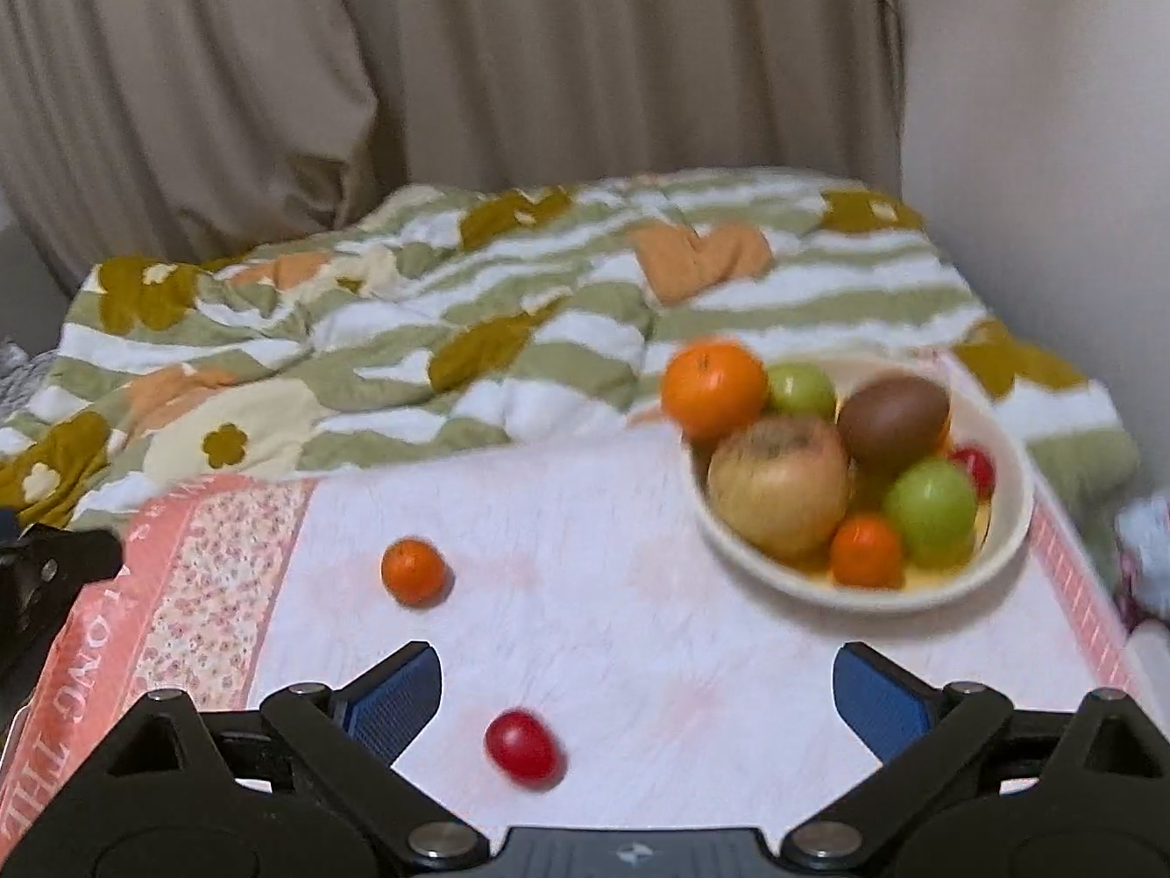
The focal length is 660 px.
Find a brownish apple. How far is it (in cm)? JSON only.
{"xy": [779, 484], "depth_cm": 29.6}
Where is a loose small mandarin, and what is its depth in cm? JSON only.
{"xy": [415, 572], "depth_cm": 33.4}
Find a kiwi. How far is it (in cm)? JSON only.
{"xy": [893, 423], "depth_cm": 30.2}
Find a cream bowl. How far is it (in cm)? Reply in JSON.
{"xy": [1010, 517], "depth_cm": 31.1}
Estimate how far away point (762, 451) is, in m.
0.308
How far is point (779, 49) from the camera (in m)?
1.165
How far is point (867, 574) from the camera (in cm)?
29.6
